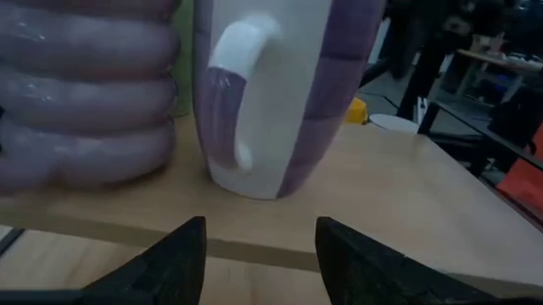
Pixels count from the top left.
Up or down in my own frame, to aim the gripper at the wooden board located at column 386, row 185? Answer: You'd move down.
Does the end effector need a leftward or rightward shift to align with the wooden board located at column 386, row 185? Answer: I'd say right.
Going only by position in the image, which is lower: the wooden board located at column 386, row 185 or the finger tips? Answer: In the image, the finger tips appear lower than the wooden board located at column 386, row 185.
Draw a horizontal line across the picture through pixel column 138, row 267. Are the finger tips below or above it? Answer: The finger tips appear above pixel column 138, row 267 in the picture.
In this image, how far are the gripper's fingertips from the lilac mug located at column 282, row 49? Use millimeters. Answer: 62 millimeters away.
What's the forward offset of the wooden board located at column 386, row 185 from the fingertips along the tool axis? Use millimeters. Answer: Approx. 102 millimeters.
